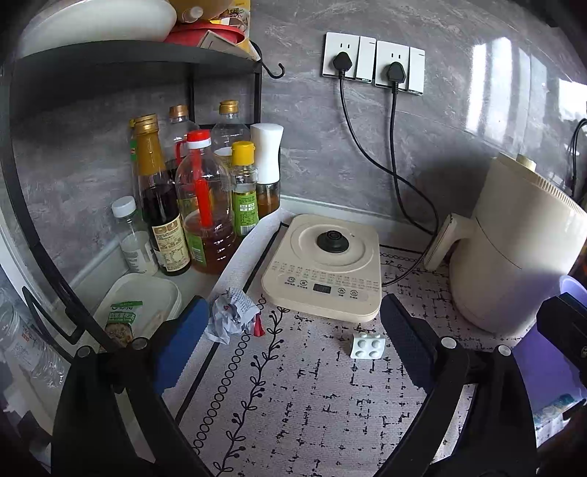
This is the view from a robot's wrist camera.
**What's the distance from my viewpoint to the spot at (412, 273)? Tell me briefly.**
Roughly 37.4 cm.

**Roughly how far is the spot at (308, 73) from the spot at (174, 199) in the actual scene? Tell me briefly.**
They're about 30.9 cm apart.

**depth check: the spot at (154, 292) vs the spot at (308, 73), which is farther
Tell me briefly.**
The spot at (308, 73).

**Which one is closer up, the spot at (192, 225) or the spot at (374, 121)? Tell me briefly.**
The spot at (192, 225) sits closer.

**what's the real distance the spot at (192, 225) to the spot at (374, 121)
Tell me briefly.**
34.6 cm or so.

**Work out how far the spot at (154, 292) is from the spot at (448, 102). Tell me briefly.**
58.0 cm

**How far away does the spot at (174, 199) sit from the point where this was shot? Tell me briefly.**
The spot at (174, 199) sits about 28.9 cm away.

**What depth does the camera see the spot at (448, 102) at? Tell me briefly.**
About 27.8 cm.

